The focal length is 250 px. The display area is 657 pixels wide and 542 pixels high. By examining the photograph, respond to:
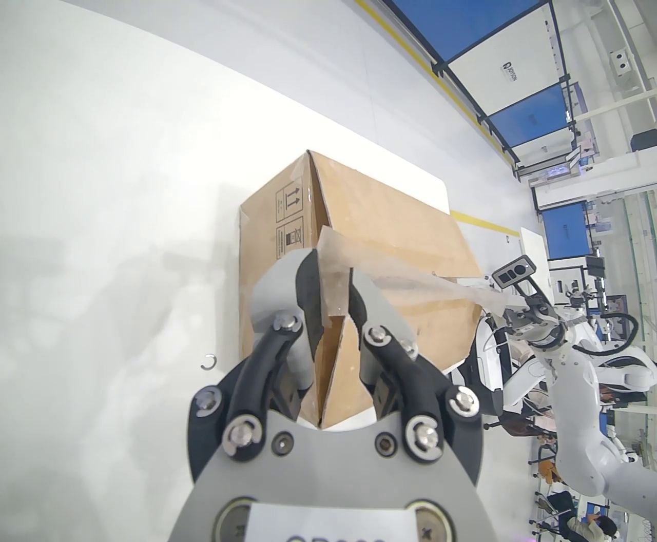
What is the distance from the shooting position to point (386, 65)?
191.8 cm

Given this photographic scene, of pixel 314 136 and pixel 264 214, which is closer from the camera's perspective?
pixel 264 214

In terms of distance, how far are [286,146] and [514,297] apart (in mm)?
425

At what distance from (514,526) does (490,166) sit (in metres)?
5.004

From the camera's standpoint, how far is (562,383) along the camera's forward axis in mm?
403

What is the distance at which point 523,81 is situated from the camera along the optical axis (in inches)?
110.10

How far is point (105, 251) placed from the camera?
237 mm

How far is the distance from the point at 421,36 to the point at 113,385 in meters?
3.257

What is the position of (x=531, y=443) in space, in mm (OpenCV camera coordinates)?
(3033, 2684, 3530)

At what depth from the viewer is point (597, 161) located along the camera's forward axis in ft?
13.843

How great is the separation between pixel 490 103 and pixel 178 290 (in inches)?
173.27

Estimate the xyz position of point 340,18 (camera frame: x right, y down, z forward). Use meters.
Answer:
(0.028, -1.750, 1.593)

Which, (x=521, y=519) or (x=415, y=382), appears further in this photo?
(x=521, y=519)

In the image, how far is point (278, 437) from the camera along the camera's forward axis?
6.2 centimetres

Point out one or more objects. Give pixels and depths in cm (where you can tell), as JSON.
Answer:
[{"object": "tape", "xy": [426, 282]}, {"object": "small metal ring", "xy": [208, 362]}, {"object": "box", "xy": [390, 240], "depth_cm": 24.9}]

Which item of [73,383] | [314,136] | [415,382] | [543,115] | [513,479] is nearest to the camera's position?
[415,382]

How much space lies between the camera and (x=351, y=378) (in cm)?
20.5

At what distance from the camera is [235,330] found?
313 millimetres
